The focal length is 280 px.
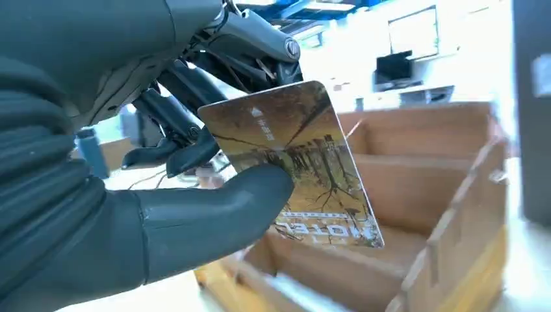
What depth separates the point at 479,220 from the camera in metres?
0.154

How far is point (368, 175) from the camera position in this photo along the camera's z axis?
198 millimetres

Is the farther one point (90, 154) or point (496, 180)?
point (90, 154)

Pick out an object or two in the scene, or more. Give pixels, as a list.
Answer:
- card (299,159)

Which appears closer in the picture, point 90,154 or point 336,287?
point 336,287

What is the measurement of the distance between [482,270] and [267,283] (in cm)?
13.0

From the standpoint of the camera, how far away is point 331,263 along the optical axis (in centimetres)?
15.1

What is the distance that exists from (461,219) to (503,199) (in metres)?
0.063

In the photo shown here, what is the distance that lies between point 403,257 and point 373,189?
5.0 centimetres

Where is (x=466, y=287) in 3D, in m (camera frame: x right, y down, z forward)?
(0.103, 0.071, 0.155)

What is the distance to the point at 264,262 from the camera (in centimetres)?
18.9

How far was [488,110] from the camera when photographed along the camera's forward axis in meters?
0.171

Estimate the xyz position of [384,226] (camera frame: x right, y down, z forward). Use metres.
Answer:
(0.073, 0.047, 0.201)

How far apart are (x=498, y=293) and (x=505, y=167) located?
9.1 centimetres

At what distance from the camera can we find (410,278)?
117 mm

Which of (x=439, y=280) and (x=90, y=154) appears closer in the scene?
(x=439, y=280)

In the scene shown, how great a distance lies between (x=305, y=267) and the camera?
169 millimetres

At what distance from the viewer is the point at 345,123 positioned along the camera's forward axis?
256 millimetres
